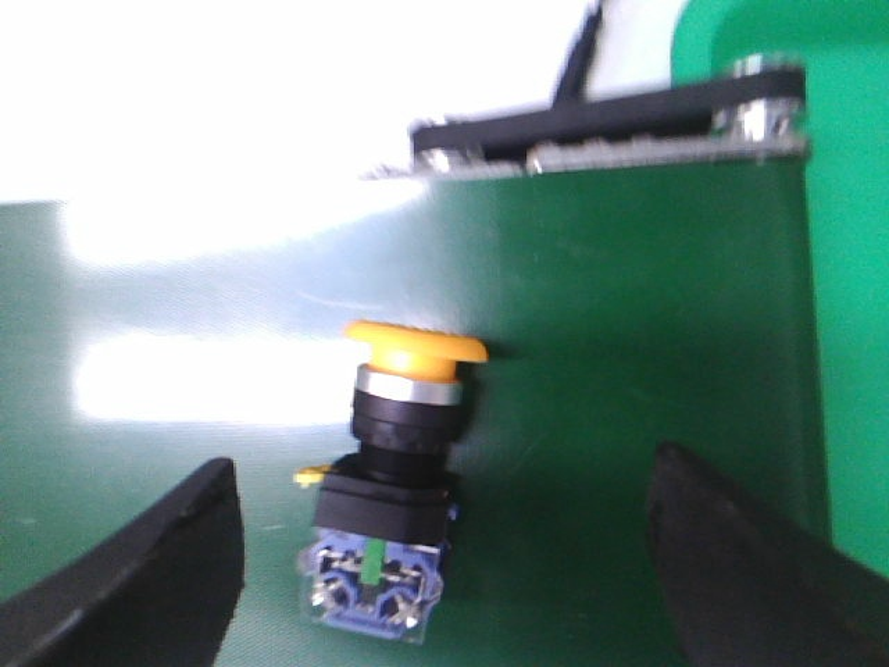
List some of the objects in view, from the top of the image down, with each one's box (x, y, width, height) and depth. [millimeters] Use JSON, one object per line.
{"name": "bright green plastic tray", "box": [672, 0, 217, 574], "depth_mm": 259}
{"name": "black metal bar", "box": [411, 68, 395, 92], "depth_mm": 202}

